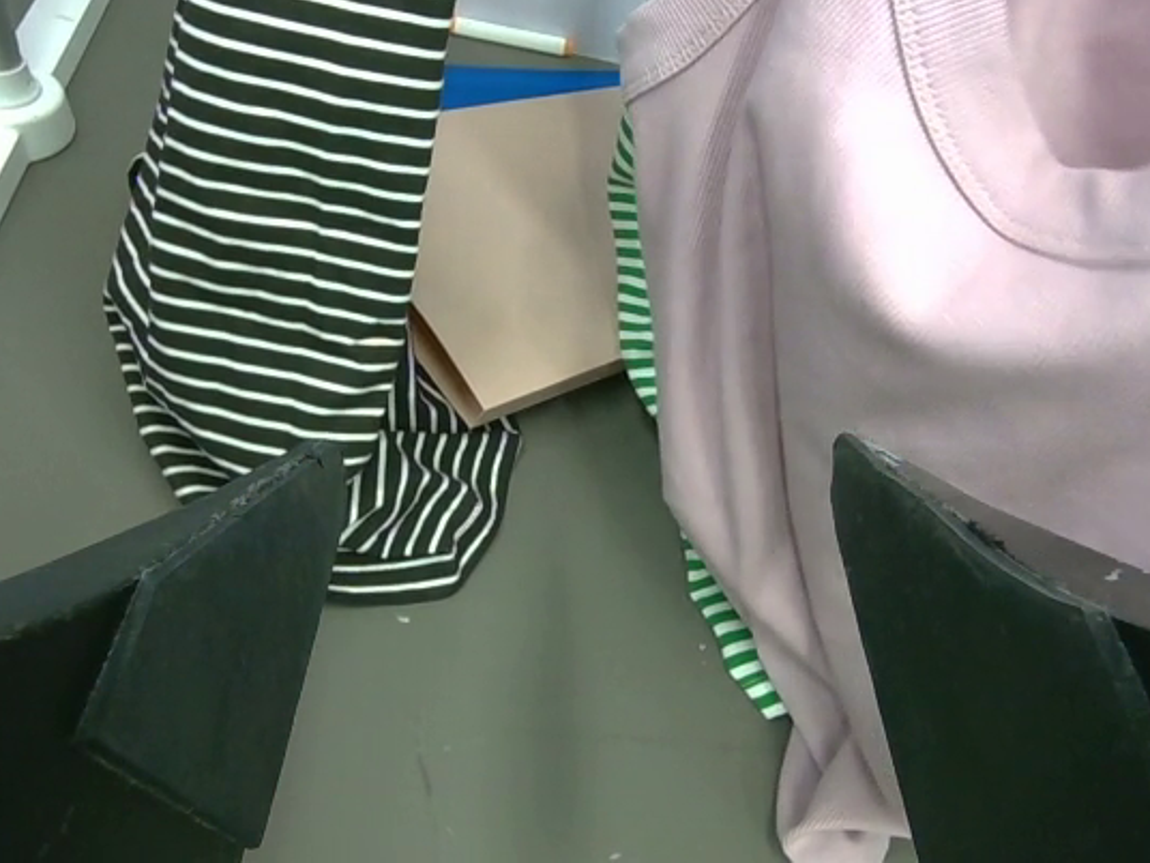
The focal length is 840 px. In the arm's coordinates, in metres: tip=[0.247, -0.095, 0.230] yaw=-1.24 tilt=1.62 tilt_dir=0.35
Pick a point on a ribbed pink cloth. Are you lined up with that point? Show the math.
Ribbed pink cloth: pixel (942, 84)
Spot straight below the gripper: (429, 796)
Offset right in the image ≈ 0.078 m
Offset up in the image ≈ 0.095 m
Image right, in the arm's axes = (cos(yaw), sin(yaw)) = (cos(-1.24), sin(-1.24)) = (0.325, -0.946)
Image up, in the arm's axes = (-sin(yaw), cos(yaw)) = (0.946, 0.325)
Move = offset right × image right + offset up × image up = 0.078 × (0.325, -0.946) + 0.095 × (0.946, 0.325) = (0.115, -0.043) m
New position = tip + move = (0.247, -0.095) + (0.115, -0.043) = (0.362, -0.138) m
Distance to move = √(0.115² + (-0.043)²) = 0.123 m
Lined up (within 0.02 m)? 0.123 ≥ 0.02, so no
